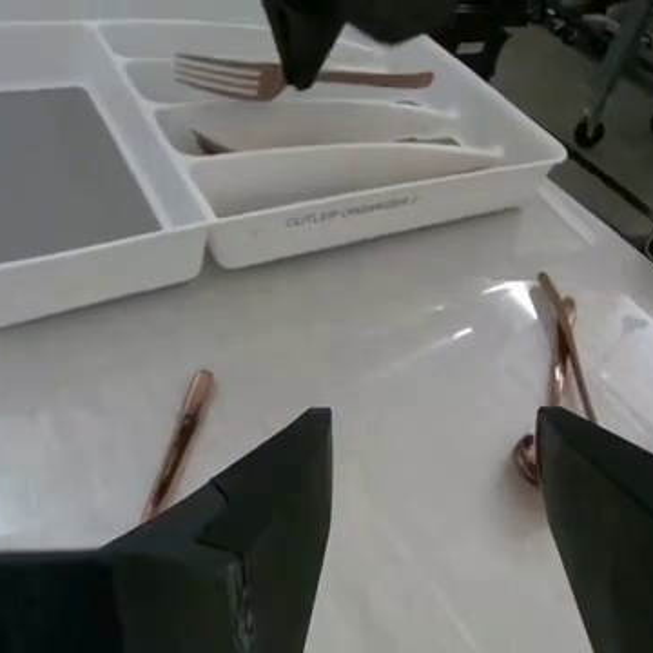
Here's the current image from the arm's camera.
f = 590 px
Prompt: Which side is the spoon @ (555, 354) on compared to the handle @ (178, 445) in the image, right or left?
Response: Right

Prompt: Is the copper fork @ (216, 77) left of the claw?
Response: Yep

Prompt: As seen in the frame, should the copper fork @ (216, 77) be carried up or down to reach the handle @ (178, 445)?
Response: Down

Prompt: Is the handle @ (178, 445) farther from the camera than the copper fork @ (216, 77)? Answer farther if so, closer if not.
Response: Closer

